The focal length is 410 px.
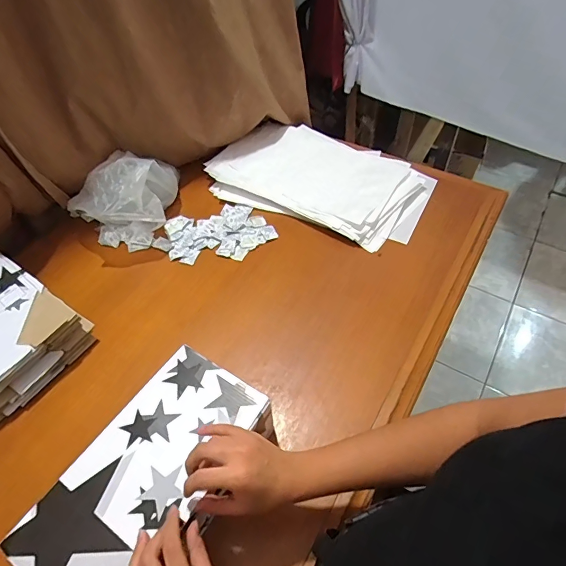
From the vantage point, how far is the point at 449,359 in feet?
4.894

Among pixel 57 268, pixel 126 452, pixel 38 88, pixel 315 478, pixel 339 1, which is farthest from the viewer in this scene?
pixel 339 1

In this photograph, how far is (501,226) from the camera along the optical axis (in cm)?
187.7

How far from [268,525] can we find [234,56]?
0.809 m

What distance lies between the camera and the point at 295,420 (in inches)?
23.02

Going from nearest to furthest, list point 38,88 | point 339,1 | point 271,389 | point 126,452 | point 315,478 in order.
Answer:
point 315,478 < point 126,452 < point 271,389 < point 38,88 < point 339,1

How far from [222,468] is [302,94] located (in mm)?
881

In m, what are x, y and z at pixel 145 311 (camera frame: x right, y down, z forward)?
(-0.244, 0.051, 0.720)

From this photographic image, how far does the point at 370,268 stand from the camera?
2.487ft

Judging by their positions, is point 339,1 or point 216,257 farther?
point 339,1

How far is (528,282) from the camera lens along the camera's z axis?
5.669 ft

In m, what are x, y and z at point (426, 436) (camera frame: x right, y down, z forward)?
(0.137, 0.146, 0.387)

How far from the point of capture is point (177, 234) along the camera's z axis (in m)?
0.828

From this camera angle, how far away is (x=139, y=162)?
76.3 centimetres

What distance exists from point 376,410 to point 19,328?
54.1 cm

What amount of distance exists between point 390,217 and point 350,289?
184 mm

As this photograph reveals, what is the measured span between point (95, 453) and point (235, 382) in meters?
0.179

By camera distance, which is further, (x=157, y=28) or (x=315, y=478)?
(x=157, y=28)

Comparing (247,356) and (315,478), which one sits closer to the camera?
(315,478)

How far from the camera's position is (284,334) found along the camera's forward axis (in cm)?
66.9

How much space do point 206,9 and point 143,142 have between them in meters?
0.278

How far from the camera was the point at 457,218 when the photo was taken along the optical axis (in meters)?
0.833

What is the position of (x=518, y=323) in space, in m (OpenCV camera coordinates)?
(0.928, 0.162, 1.596)
